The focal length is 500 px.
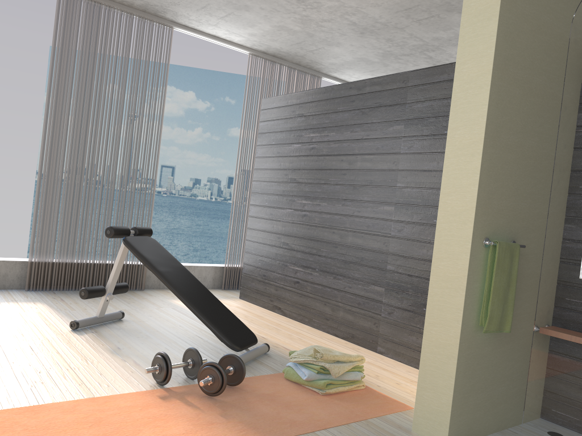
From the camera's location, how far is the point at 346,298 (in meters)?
4.11

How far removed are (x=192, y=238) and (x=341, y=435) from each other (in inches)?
1279

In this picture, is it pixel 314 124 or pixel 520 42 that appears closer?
pixel 520 42

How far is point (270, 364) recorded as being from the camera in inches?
127

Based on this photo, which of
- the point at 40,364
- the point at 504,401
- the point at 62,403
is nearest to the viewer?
the point at 62,403

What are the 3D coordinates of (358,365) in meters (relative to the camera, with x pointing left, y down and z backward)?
(-0.40, 0.87, -2.96)

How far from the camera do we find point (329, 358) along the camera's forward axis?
284 cm

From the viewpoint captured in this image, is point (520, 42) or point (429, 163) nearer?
point (520, 42)

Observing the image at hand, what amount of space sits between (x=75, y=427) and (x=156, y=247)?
1682 millimetres

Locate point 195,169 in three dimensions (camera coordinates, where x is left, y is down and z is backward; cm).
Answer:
(642, -327, -3396)

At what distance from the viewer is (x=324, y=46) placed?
533 cm

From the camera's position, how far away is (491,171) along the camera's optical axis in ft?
7.65

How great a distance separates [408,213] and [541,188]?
1155mm

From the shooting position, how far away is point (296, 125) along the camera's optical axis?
4.83 m

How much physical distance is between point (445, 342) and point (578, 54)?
134 centimetres

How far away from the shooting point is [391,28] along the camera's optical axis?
463 cm

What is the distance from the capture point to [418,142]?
3659mm

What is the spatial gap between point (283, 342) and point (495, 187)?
81.4 inches

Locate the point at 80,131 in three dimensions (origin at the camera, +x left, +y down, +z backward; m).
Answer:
(1.98, -0.81, -4.75)

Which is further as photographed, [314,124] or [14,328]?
[314,124]

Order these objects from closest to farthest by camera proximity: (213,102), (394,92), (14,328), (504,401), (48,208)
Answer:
1. (504,401)
2. (14,328)
3. (394,92)
4. (48,208)
5. (213,102)

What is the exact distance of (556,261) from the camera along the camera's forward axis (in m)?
2.00

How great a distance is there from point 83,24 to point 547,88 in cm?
400
